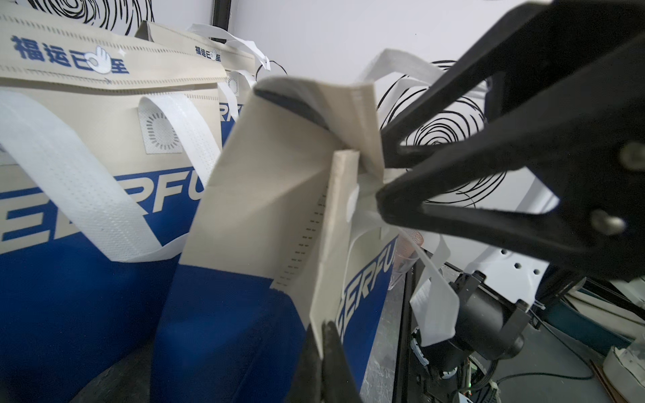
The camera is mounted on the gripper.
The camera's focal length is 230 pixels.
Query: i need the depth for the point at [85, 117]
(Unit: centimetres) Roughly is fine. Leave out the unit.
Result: 14
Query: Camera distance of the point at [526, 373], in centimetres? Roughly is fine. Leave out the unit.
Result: 39
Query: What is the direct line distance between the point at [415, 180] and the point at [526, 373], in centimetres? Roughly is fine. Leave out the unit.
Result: 53
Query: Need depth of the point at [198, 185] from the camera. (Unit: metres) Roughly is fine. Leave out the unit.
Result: 0.21
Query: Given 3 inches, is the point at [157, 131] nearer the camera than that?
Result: Nope.
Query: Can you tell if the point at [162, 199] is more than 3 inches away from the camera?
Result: Yep.
